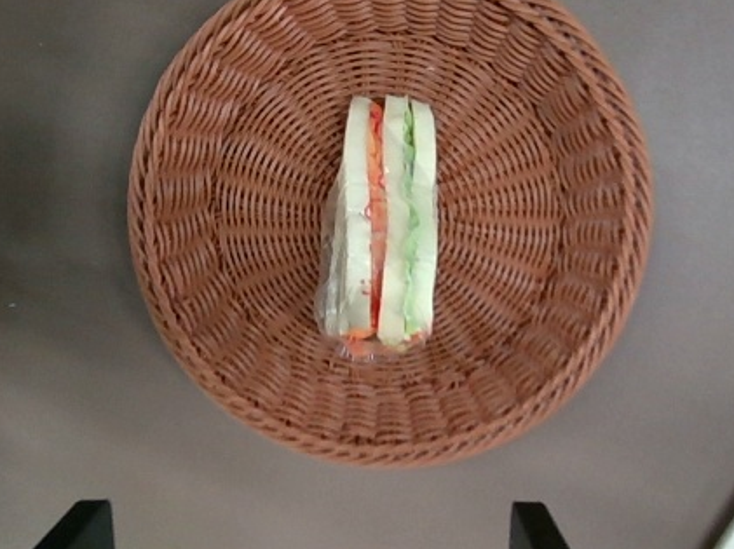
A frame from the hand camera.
In the camera frame (x right, y down, z forward), what are the coordinates of the sandwich if the origin is placed at the point where the gripper's fingertips meet? Use centimeters.
Answer: (1.9, -8.8, 18.0)
